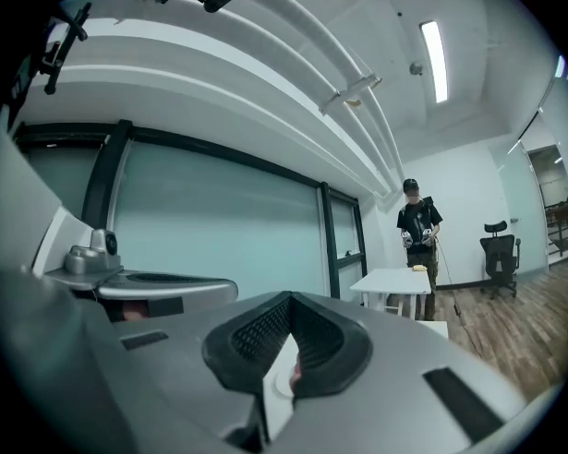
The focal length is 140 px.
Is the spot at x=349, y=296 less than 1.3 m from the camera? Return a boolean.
False

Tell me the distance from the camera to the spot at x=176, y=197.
It's roughly 0.65 m from the lens.

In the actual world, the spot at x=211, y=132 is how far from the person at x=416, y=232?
approx 2.16 m

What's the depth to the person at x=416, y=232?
1.26 m or so.

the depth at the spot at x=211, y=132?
About 0.66 m from the camera.

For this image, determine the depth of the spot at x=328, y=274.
Depth: 1.34 m.

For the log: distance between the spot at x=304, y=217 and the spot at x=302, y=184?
It's about 0.34 m.

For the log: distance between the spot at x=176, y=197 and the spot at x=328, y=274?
Close to 1.41 m.

